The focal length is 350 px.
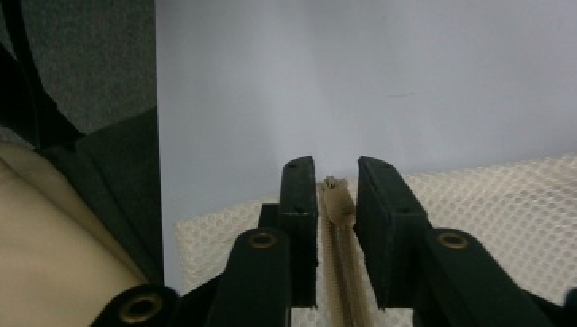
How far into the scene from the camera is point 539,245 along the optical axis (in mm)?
133

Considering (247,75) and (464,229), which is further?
(247,75)

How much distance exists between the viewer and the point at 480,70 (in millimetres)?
166

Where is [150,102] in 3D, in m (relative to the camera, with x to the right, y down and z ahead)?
(-0.377, -0.168, 0.964)

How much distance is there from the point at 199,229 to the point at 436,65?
0.137 m

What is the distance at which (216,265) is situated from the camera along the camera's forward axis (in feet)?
0.479

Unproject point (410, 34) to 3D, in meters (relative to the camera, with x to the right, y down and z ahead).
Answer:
(0.063, -0.067, 0.175)

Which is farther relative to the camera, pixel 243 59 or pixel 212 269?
pixel 243 59

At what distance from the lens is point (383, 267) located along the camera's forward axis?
7.0 cm

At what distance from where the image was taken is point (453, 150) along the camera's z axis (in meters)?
0.154

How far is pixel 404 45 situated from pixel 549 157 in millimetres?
85

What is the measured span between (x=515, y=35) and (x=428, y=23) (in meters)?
0.045

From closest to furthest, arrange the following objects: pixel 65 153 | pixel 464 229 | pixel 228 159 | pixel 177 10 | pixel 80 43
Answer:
pixel 464 229 < pixel 228 159 < pixel 177 10 < pixel 65 153 < pixel 80 43

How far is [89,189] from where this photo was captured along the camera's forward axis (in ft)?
0.771

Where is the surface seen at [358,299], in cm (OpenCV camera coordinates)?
(2.0, 3.9, 9.8)

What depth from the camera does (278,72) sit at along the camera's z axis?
0.566 feet

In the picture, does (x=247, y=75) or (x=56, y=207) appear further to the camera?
(x=56, y=207)

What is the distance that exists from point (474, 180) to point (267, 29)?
125 millimetres

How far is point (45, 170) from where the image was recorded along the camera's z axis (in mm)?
228

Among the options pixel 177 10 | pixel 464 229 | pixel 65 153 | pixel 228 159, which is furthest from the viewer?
pixel 65 153

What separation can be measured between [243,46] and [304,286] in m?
0.138

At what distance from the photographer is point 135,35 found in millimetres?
1034

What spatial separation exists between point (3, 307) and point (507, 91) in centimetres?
26.9
